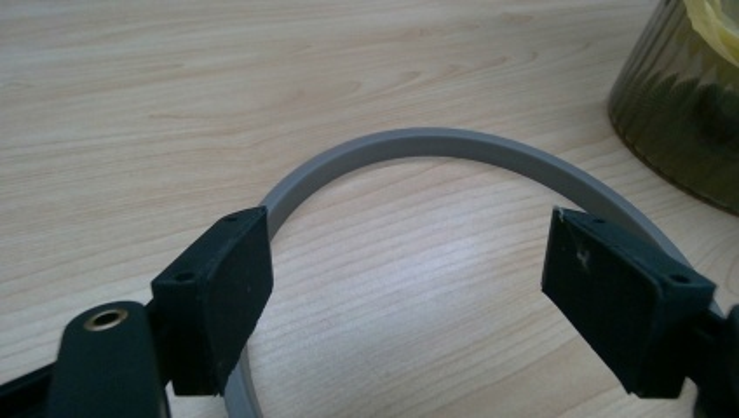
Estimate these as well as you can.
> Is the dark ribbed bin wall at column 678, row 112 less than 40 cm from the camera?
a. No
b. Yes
b
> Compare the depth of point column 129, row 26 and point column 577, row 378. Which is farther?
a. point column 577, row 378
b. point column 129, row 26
b
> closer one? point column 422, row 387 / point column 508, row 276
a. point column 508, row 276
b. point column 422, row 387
b
